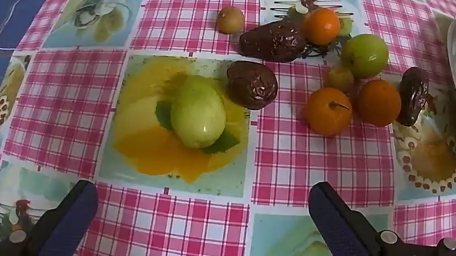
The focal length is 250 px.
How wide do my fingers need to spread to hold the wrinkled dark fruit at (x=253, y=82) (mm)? I'd put it at 37 millimeters.
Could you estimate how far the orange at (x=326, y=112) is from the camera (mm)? 163 millimeters or so.
